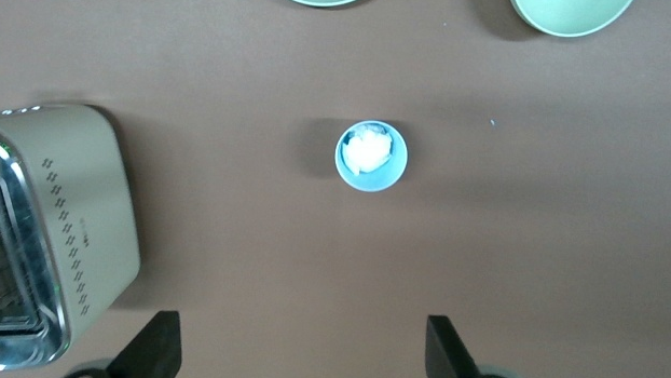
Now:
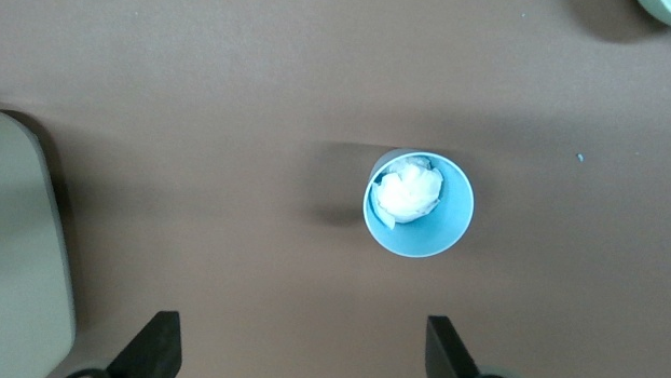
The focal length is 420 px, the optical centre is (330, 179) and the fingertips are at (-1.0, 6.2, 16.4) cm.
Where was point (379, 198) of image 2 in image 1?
[348, 153]
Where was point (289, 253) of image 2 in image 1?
[289, 199]
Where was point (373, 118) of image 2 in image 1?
[344, 100]
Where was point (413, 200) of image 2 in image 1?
[371, 154]
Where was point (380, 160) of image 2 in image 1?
[349, 129]
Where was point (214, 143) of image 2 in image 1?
[234, 122]
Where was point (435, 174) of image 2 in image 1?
[386, 137]
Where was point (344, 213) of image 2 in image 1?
[327, 168]
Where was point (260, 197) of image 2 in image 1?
[267, 159]
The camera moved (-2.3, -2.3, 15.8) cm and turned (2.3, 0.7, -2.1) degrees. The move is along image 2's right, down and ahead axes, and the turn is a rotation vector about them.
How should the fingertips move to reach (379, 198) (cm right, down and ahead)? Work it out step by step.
Match in image 1: (348, 153)
Lens distortion: small
Without the rotation = (348, 153) rotated by (-2.3, -0.7, 2.1) degrees = (343, 170)
Disparity in x = 343 - 379 = -36 px
Pixels from centre = 343 - 330 = 13 px
Depth = (focal length * move right - pixels from centre * move ahead) / disparity = (420 * (-2.3) - 13 * 15.8) / (-36) = (-966 - 205.4) / (-36) = -1171.4 / (-36) = 32.5 cm
Right of the camera = (x - centre x) * depth / focal length = (379 - 330) * 32.5 / 420 = 3.8 cm
Down from the camera = (y - centre y) * depth / focal length = (198 - 179) * 32.5 / 420 = 1.5 cm
From the fingertips = (right, down, depth) - fingertips = (3.8, 1.5, 32.5) - (-1.0, 6.2, 16.4) = (4.8, -4.7, 16.1) cm
Would closing now pinch that exact spot? no
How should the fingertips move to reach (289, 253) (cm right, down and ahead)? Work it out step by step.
Match in image 1: (289, 199)
Lens distortion: small
Without the rotation = (289, 199) rotated by (-2.3, -0.7, 2.1) degrees = (283, 214)
Disparity in y = 214 - 253 = -39 px
Pixels from centre = 214 - 179 = 35 px
Depth = (focal length * move down - pixels from centre * move ahead) / disparity = (420 * (-2.3) - 35 * 15.8) / (-39) = (-966 - 553) / (-39) = -1519 / (-39) = 38.9 cm
Right of the camera = (x - centre x) * depth / focal length = (289 - 330) * 38.9 / 420 = -3.8 cm
Down from the camera = (y - centre y) * depth / focal length = (253 - 179) * 38.9 / 420 = 6.9 cm
From the fingertips = (right, down, depth) - fingertips = (-3.8, 6.9, 38.9) - (-1.0, 6.2, 16.4) = (-2.8, 0.7, 22.5) cm
Would closing now pinch that exact spot? no
